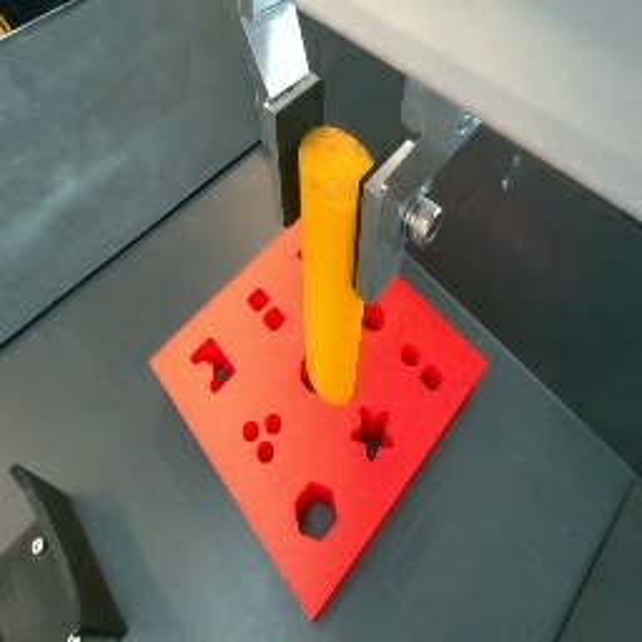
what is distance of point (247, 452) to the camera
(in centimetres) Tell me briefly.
About 33.7 cm from the camera.
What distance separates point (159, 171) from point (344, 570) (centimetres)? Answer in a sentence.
It comes to 42.2 cm.
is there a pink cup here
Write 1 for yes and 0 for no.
0
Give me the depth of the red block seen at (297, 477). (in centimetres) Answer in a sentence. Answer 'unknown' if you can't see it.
It's roughly 32.7 cm from the lens.
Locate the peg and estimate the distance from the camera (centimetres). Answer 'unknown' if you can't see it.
(329, 302), 14.9 cm
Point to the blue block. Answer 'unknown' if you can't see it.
unknown
